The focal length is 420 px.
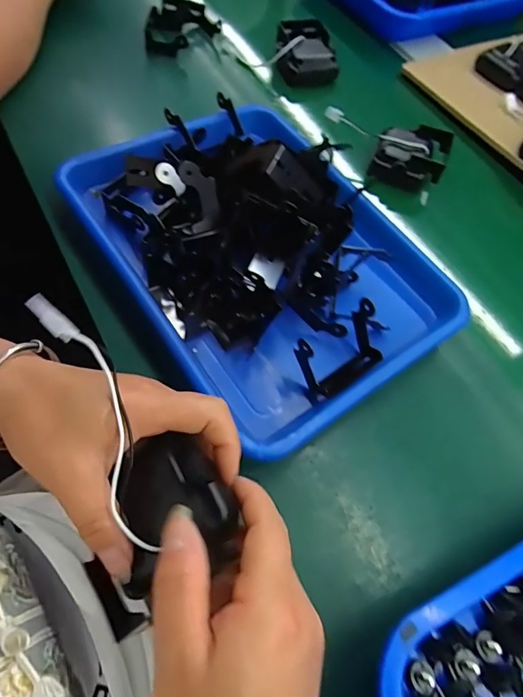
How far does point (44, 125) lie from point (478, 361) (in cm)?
52.6

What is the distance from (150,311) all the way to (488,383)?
0.310 metres

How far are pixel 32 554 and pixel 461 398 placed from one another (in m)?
0.351

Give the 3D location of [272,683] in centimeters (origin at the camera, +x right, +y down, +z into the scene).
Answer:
(0.4, 11.9, 15.2)

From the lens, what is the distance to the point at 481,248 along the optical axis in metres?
0.491

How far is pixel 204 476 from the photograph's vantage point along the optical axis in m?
0.213

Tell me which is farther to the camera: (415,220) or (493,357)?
(415,220)

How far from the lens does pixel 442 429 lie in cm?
36.3

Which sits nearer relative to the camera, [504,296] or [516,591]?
[516,591]

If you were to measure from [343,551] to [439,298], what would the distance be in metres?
0.227

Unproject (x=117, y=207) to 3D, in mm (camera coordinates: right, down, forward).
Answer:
(-131, -128, 385)

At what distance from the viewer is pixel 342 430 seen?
0.333 meters

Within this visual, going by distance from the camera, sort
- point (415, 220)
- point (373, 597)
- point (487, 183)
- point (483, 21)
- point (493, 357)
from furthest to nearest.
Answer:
point (483, 21) > point (415, 220) > point (487, 183) > point (493, 357) > point (373, 597)

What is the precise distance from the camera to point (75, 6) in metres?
0.526

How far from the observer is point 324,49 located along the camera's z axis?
1.777ft

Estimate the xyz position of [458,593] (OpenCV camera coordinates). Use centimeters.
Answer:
(11.4, 14.2, 24.6)

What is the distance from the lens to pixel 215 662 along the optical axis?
154 mm

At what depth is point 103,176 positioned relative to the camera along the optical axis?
1.359 ft

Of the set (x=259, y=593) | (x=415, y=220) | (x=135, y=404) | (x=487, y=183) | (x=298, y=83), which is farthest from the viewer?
(x=298, y=83)

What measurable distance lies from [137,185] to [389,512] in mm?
351

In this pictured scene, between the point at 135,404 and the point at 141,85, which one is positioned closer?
the point at 135,404

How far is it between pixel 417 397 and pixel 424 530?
107mm

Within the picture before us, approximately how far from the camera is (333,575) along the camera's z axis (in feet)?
0.936
